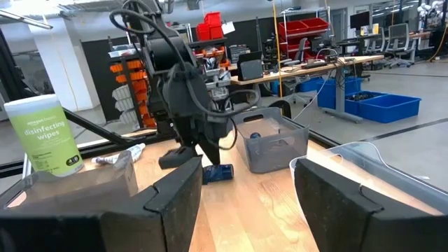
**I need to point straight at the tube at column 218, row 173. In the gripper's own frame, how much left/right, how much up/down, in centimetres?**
2.5 cm left and 19.7 cm down

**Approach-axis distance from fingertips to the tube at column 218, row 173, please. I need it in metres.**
0.306 m

